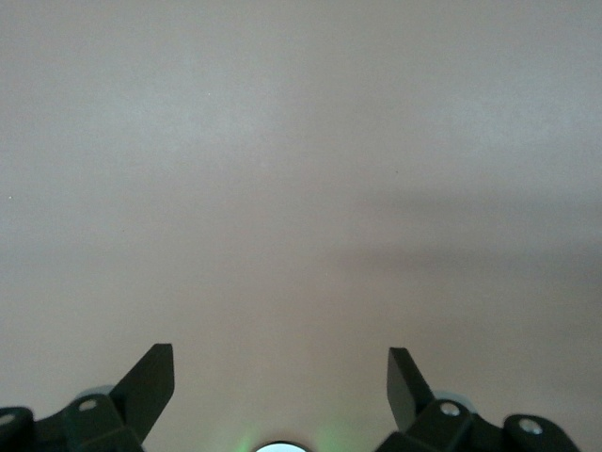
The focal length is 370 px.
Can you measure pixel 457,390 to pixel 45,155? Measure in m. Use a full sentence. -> The 3D distance between pixel 457,390 and pixel 45,155 comes to 0.812 m.
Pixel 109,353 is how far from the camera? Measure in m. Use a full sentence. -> The image puts pixel 109,353 at a depth of 0.656 m.
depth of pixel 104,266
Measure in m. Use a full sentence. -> Relative to the camera, pixel 104,266 sits at a depth of 0.625 m.
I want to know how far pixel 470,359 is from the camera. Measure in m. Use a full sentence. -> Along the camera's viewing axis, pixel 470,359 is 0.637 m out.
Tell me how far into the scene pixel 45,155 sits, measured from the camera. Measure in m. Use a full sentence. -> Pixel 45,155 lies at roughly 0.593 m from the camera.
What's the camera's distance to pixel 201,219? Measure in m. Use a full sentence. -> The distance between the camera and pixel 201,219 comes out to 0.606 m.
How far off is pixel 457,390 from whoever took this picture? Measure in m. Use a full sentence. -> In camera coordinates, pixel 457,390 has a depth of 0.649 m.
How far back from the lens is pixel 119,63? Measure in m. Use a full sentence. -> Seen from the camera, pixel 119,63 lies at a depth of 0.563 m.
